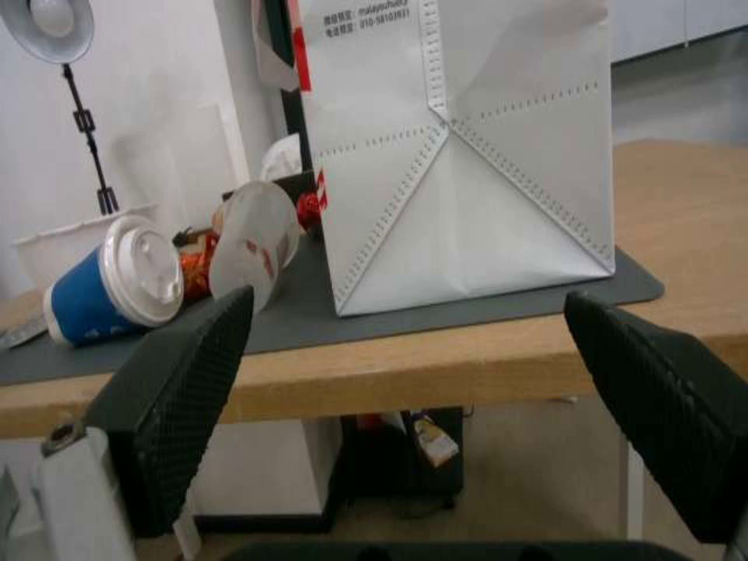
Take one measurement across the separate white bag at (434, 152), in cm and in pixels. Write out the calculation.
True size ≈ 18.9 cm
Edges: (313, 157), (610, 146)
Apparent size = √((610 − 313)² + (157 − 146)²) = 297 px
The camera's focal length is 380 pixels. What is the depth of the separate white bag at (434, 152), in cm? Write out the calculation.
Distance = focal length × true size / apparent size = 380 × 18.9 / 297 = 24.2 cm
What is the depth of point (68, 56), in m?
0.65
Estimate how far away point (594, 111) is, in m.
0.22
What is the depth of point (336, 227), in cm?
27.1
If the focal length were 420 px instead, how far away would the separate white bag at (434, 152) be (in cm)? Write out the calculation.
Distance = focal length × true size / apparent size = 420 × 18.9 / 297 = 26.7 cm
